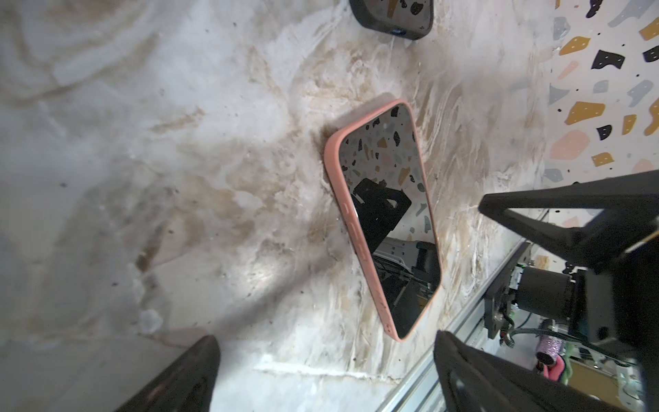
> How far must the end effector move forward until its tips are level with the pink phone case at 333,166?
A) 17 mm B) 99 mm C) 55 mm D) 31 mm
C)
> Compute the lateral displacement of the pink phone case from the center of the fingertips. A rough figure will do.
6 mm to the right.
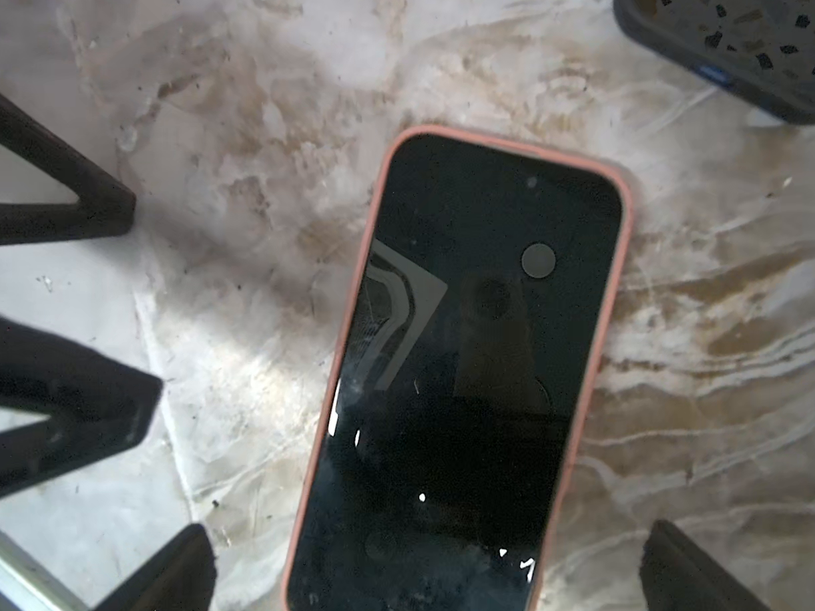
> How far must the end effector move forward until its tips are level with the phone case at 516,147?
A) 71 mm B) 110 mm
A)
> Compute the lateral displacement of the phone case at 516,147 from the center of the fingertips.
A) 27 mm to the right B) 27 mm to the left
A)
